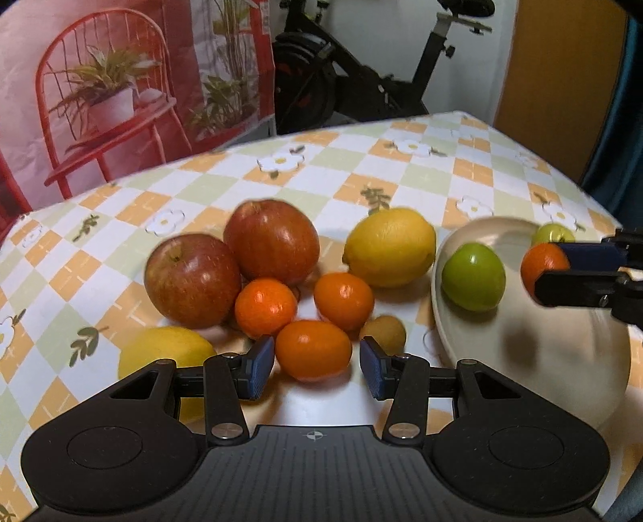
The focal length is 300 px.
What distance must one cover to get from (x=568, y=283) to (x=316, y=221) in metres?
0.21

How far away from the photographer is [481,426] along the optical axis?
0.06 meters

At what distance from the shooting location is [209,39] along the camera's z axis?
0.71 metres

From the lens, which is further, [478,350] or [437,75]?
[437,75]

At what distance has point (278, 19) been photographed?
0.96 metres

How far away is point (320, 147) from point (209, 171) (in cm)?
14.6

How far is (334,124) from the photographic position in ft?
4.36

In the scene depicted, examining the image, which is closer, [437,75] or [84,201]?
[84,201]

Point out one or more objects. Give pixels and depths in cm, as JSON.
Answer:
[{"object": "orange tangerine", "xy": [312, 348], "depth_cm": 16.0}, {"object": "small brown fruit", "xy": [386, 333], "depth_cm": 16.9}]

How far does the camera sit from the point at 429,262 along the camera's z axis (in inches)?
7.64

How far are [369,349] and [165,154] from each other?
918 millimetres

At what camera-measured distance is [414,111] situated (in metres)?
1.02

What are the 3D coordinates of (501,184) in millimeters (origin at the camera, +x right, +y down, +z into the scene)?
(237, -110, 319)

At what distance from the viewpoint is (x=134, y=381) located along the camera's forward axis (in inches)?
3.08

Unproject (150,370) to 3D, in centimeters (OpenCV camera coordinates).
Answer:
(-5.5, 3.3, 8.6)

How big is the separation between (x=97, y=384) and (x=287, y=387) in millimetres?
144

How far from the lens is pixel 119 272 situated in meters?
0.24

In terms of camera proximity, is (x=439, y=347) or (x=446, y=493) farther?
(x=439, y=347)
